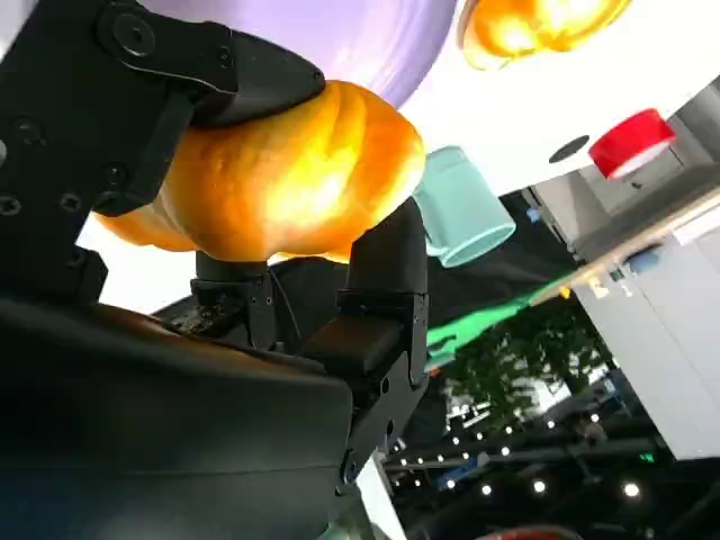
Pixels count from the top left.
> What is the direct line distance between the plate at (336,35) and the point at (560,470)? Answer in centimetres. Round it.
493 centimetres
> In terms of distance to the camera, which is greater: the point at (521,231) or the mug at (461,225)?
The point at (521,231)
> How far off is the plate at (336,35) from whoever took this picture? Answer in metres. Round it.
0.23 metres
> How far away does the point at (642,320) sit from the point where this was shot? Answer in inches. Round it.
85 inches
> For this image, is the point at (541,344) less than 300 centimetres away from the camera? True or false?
False
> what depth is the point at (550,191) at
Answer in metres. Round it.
1.94 metres
